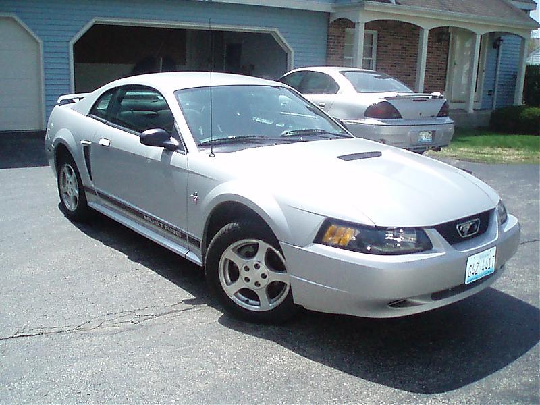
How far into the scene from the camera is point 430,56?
1936 cm

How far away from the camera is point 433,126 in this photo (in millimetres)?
9477

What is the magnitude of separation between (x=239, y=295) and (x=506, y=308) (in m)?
1.93

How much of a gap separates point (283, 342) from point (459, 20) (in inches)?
627

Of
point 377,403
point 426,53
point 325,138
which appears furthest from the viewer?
point 426,53

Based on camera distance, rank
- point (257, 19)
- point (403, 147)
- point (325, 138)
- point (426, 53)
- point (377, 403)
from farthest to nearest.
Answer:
point (426, 53) → point (257, 19) → point (403, 147) → point (325, 138) → point (377, 403)

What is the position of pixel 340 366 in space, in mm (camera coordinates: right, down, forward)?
(399, 926, 3473)

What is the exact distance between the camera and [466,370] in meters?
3.47

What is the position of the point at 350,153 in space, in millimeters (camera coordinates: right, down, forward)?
(577, -350, 4395)

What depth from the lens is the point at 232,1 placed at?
46.3 ft

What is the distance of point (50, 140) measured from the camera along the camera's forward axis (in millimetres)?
6477

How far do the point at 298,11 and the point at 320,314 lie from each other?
502 inches

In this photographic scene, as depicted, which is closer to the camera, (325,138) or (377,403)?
(377,403)

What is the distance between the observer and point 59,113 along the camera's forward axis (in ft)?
21.1

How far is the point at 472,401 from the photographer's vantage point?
315cm

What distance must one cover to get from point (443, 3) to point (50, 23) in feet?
36.2

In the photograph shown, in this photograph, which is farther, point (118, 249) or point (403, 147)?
point (403, 147)

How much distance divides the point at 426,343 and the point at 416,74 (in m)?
15.4

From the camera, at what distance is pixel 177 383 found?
3.26 metres

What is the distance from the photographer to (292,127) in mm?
4914

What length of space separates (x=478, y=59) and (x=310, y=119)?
16417 mm

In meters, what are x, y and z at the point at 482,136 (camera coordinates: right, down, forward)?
(5.48, -1.70, 15.84)

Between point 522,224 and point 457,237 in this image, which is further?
point 522,224
